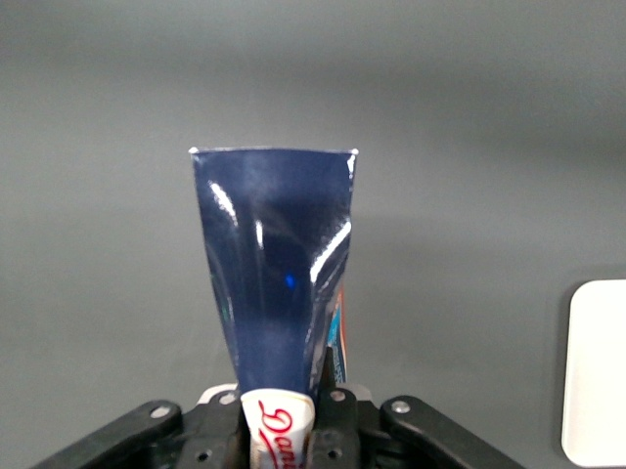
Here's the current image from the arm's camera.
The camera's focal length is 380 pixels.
depth reading for pixel (508, 296) (m):
0.49
distance pixel (560, 229) to pixel (508, 296) (m):
0.11
distance from camera to pixel (1, 262) (m):
0.47
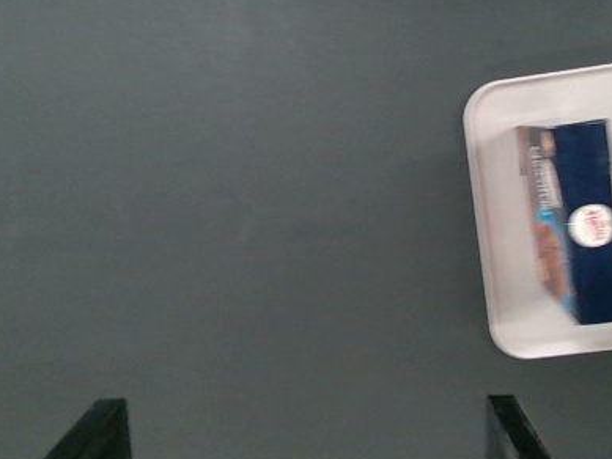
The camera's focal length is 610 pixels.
depth reading for pixel (77, 24) (m):
0.55
distance pixel (99, 216) to pixel (549, 165) (m):
0.39
distance from camera to pixel (243, 189) (m):
0.56
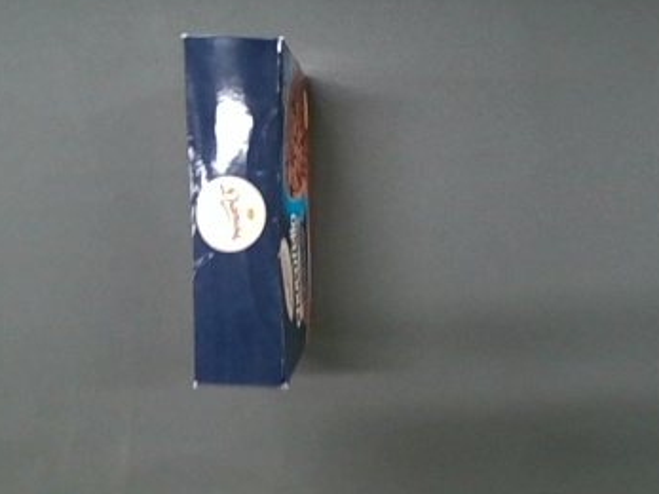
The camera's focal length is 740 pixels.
depth reading for pixel (618, 268) (m):
0.41
distance pixel (618, 268) to pixel (135, 322) (m):
0.27
distance from camera to pixel (0, 375) (m):
0.43
